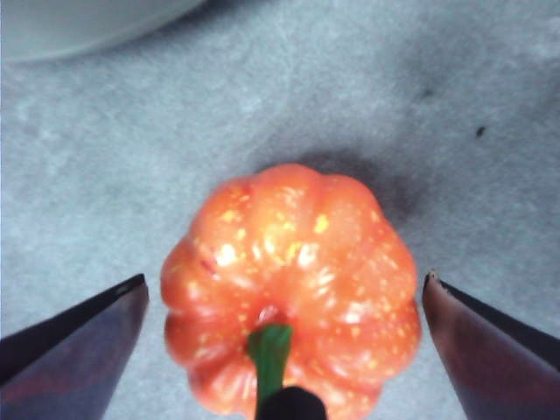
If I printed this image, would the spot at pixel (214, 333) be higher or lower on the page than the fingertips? lower
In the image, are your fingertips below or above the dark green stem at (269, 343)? above
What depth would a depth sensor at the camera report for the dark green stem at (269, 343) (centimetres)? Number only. 9.9
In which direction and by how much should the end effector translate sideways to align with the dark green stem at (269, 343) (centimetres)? 0.4 to the left
